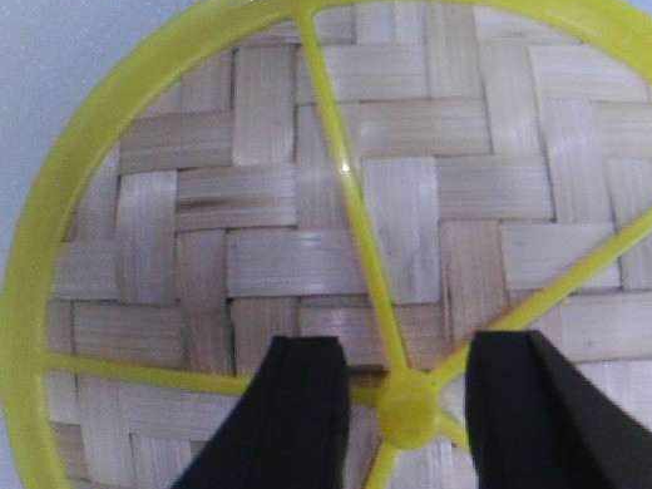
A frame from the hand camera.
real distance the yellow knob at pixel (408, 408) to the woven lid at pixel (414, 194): 4.9 centimetres
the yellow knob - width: 1.3 centimetres
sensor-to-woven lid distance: 14.7 centimetres
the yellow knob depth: 13.6 centimetres
